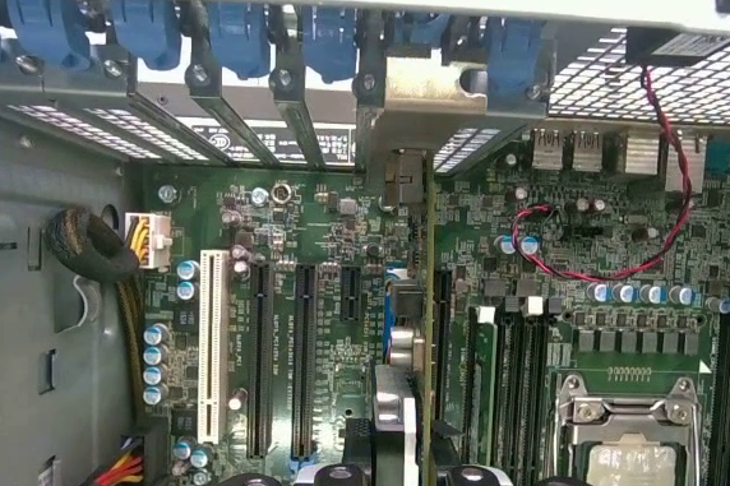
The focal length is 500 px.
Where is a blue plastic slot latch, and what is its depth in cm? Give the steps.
Pixel: (243, 29)
Edge pixels: (213, 43), (266, 36)
Span in pixels = sqrt((266 - 213)^2 + (43 - 36)^2) = 53 px
Actual span: about 1.2 cm
Depth = focal length * actual span / span in pixels = 500 * 1.2 / 53 = 11.3 cm
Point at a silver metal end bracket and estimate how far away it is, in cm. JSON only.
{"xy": [426, 87], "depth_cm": 12.1}
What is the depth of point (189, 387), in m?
0.231
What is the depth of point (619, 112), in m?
0.189
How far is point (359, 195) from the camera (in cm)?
23.1
